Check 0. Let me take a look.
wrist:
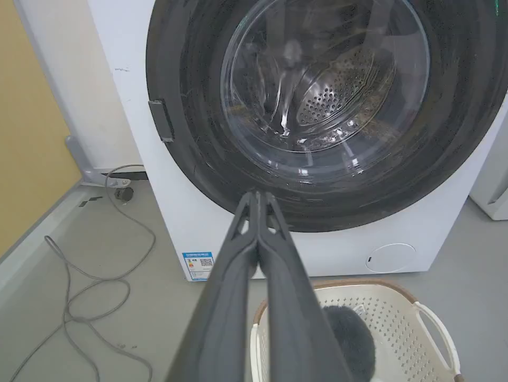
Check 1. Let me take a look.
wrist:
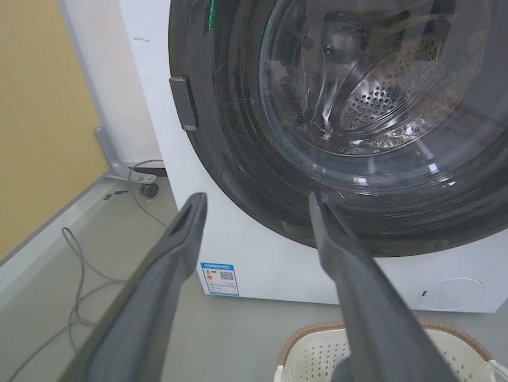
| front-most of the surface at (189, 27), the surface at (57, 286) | The surface at (189, 27). |
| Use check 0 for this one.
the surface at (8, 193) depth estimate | 29.7 inches. |
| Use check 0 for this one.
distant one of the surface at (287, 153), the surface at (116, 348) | The surface at (116, 348). |
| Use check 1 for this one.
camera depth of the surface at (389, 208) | 13.7 inches. |
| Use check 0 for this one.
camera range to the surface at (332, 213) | 18.1 inches. |
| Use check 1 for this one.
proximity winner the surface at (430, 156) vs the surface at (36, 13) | The surface at (430, 156). |
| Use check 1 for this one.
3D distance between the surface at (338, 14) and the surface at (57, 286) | 34.4 inches. |
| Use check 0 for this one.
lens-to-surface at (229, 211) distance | 18.5 inches. |
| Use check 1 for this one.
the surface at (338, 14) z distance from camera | 11.0 inches. |
